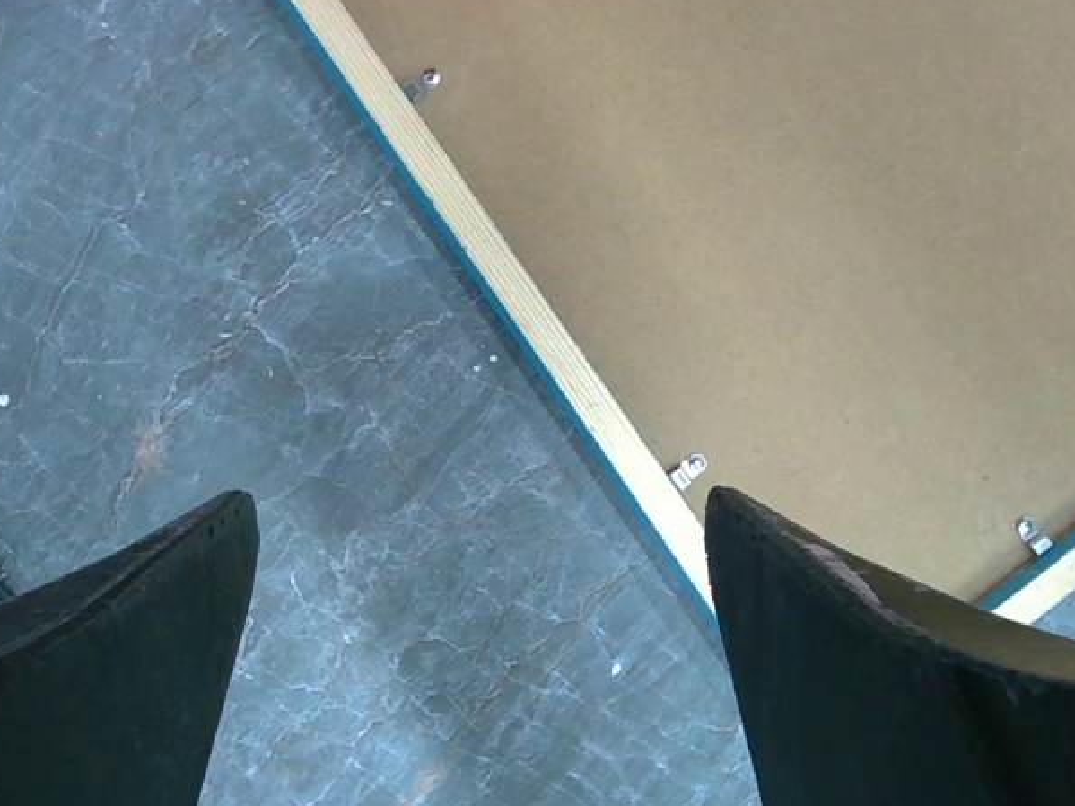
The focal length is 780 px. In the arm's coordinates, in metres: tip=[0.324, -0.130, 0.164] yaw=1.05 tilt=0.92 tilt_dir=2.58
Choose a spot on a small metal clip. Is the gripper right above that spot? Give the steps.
Small metal clip: at (684, 473)
Where the gripper would land: (458, 473)
Error right in the picture ≈ 0.089 m
Error up in the picture ≈ 0.000 m
Picture right, in the arm's axes = (cos(yaw), sin(yaw)) = (cos(1.05), sin(1.05)) = (0.498, 0.867)
Picture up, in the arm's axes = (-sin(yaw), cos(yaw)) = (-0.867, 0.498)
Move = error right * picture right + error up * picture up = 0.089 * (0.498, 0.867) + 0.000 * (-0.867, 0.498) = (0.044, 0.077) m
Goal = tip + move = (0.324, -0.130) + (0.044, 0.077) = (0.368, -0.053) m
Length of the move = sqrt(0.044^2 + 0.077^2) = 0.089 m
Lined up (within 0.02 m)? 0.089 >= 0.02, so no
